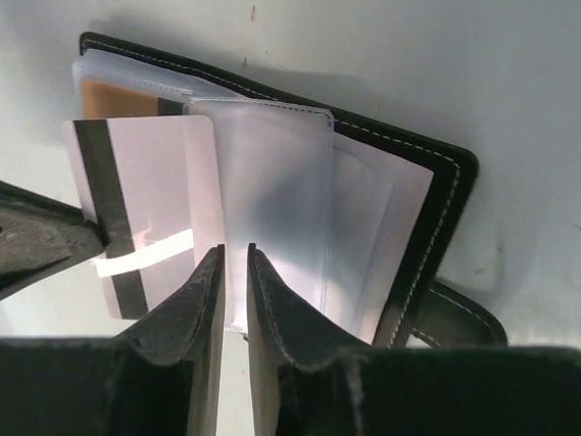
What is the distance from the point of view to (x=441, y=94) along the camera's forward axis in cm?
11.3

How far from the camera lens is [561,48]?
0.098 metres

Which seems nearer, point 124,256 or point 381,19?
point 381,19

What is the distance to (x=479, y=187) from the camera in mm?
117

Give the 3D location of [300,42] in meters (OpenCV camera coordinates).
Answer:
(0.003, -0.051, 0.128)

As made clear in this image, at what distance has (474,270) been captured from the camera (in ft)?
0.414

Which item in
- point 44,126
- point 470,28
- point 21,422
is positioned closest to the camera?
point 21,422

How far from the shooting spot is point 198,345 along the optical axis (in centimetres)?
7.1

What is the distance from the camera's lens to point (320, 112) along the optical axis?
129 millimetres

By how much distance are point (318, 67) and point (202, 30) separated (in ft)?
0.149

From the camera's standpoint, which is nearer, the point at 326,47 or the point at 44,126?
the point at 326,47

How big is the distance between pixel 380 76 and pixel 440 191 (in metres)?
0.034

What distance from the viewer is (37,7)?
189 millimetres

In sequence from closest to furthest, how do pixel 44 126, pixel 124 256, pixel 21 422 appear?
pixel 21 422 → pixel 124 256 → pixel 44 126

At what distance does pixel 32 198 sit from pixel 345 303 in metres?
0.119

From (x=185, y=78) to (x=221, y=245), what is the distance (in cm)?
5.8

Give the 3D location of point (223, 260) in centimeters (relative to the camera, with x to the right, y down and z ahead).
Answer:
(-2.0, 1.3, 12.9)

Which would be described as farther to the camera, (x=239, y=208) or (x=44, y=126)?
(x=44, y=126)

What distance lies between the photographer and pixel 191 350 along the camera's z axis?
0.068 metres

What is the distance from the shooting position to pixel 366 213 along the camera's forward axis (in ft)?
0.435

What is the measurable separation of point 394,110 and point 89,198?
0.110 metres

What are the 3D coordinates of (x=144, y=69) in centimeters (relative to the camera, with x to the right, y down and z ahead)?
(-5.2, -5.2, 14.9)
